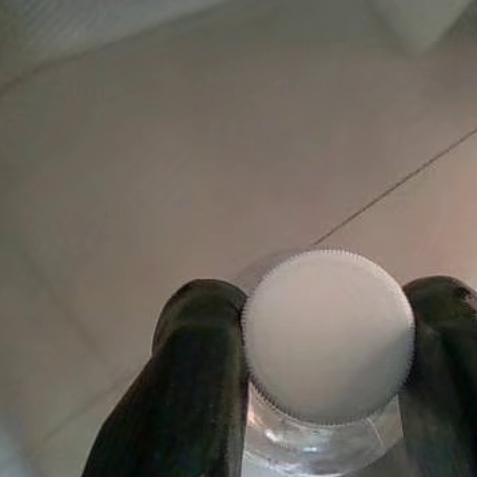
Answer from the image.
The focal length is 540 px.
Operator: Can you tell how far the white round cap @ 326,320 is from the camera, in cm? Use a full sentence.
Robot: Measured from the camera, the white round cap @ 326,320 is 8.6 cm away.
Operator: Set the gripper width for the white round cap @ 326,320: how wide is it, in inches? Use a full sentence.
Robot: The width across the white round cap @ 326,320 works out to 1.0 in.
